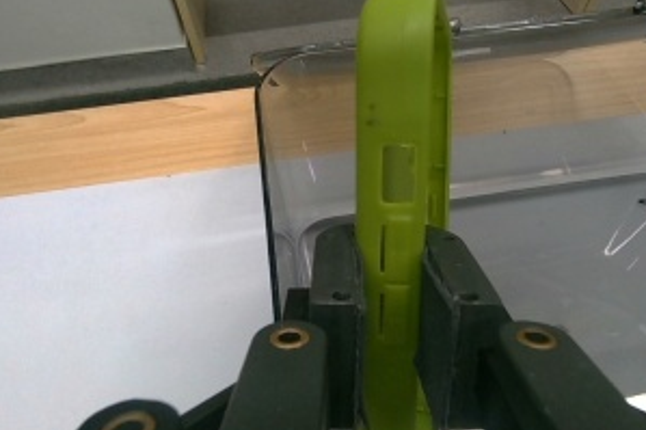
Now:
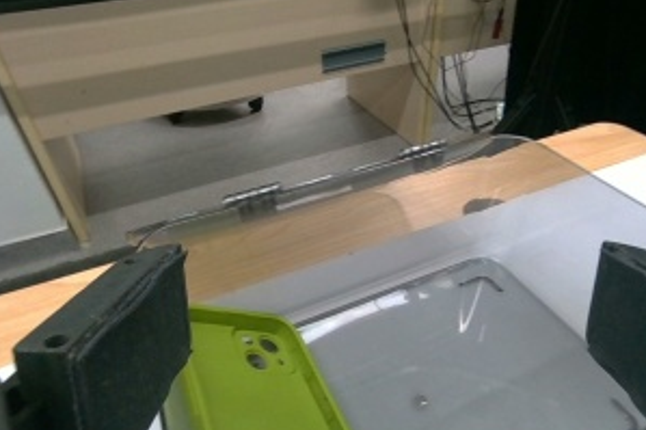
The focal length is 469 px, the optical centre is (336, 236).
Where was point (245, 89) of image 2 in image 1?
out of view
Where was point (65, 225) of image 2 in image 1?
[184, 43]
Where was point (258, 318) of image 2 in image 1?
hidden
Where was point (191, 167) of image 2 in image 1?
out of view
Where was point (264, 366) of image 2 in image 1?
hidden
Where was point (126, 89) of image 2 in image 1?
out of view
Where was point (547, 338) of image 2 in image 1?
out of view
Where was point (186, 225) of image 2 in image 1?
[322, 58]
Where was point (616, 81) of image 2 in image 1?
out of view
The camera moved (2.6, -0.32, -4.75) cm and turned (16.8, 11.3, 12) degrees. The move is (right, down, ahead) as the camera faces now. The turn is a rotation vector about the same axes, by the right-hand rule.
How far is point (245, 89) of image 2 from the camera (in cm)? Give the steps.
In image 1: out of view, so can't triangulate
Depth ≈ 131.2 cm
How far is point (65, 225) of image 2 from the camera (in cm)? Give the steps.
In image 1: (184, 43)
Lens distortion: small
Corrected for the turn = (184, 43) rotated by (-16.8, -11.3, -12) degrees = (63, 225)
Parallax in x = 63 - 65 = -2 px, too small to triangulate
Depth ≈ 133.1 cm
